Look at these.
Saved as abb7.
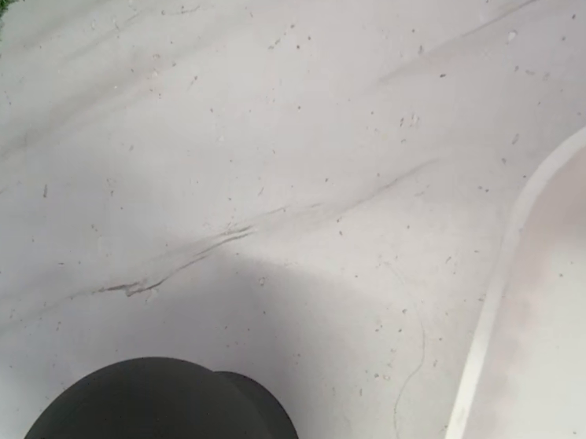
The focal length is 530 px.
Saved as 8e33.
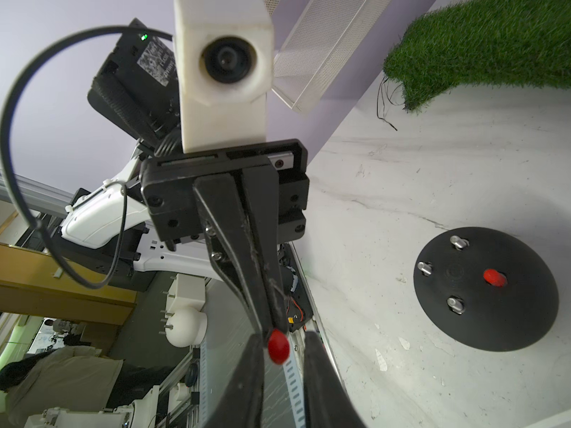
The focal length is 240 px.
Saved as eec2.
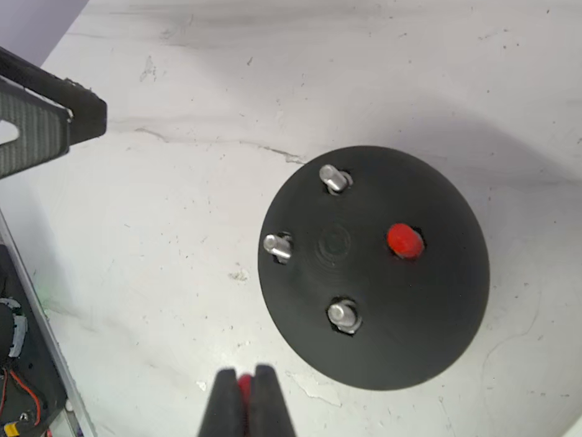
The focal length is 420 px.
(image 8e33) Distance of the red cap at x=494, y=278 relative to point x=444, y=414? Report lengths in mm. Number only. 198
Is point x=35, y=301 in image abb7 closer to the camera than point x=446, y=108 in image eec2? no
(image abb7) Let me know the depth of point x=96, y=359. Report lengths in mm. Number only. 334
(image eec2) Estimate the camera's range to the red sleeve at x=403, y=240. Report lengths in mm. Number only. 179
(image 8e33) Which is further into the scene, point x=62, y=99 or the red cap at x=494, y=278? point x=62, y=99
